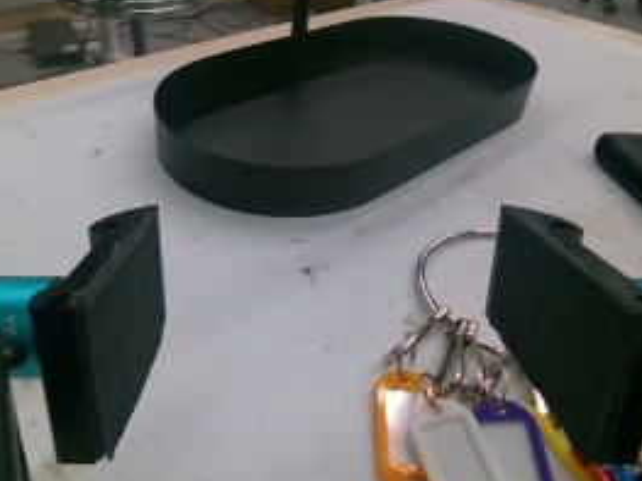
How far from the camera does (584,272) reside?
0.083m

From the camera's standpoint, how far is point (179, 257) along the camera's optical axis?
0.241 metres

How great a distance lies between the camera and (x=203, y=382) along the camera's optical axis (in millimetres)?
191

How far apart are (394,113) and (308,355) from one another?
0.739ft

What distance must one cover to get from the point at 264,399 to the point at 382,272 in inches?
3.39

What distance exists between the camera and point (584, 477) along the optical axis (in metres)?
0.168

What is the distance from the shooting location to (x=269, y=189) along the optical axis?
26.0 cm

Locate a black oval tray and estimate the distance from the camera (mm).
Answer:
(350, 111), 374 mm

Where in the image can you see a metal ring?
[421,272]

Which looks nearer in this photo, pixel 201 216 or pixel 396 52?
pixel 201 216

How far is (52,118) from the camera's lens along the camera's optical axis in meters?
0.332

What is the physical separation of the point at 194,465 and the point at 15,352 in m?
0.106

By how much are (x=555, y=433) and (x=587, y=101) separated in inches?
12.78

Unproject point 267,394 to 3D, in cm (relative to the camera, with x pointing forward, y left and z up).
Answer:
(19.0, 2.0, -5.5)

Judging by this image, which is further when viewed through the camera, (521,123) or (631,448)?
(521,123)

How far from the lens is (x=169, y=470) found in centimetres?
16.4

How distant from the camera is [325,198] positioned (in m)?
0.269

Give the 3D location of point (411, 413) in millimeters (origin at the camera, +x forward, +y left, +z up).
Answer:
(184, -30, -59)

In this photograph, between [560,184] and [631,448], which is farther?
[560,184]
